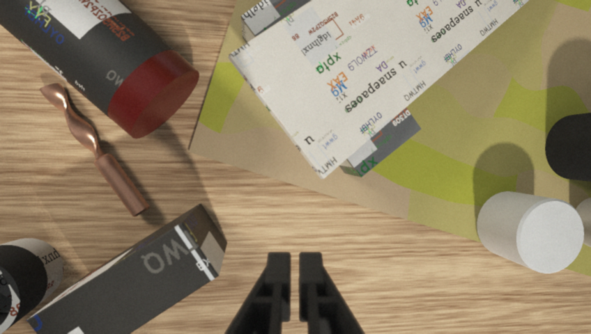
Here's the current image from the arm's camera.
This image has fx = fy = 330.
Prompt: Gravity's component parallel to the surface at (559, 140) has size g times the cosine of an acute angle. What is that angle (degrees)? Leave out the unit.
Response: 1

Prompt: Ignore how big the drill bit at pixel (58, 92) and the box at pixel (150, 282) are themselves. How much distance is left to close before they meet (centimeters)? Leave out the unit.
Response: 1.4

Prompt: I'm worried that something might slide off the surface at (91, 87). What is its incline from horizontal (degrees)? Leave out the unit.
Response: 41

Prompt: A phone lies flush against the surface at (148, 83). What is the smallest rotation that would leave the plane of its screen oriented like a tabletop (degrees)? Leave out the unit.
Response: 9

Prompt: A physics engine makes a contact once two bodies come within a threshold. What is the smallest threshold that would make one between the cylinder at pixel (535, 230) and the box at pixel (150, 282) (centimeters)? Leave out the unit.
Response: 17.6

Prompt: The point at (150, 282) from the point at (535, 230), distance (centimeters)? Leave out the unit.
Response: 22.0

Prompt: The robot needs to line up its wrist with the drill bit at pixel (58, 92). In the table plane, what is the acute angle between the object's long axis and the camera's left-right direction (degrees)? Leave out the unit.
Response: 57

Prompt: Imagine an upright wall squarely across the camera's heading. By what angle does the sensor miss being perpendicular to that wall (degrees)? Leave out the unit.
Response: 8

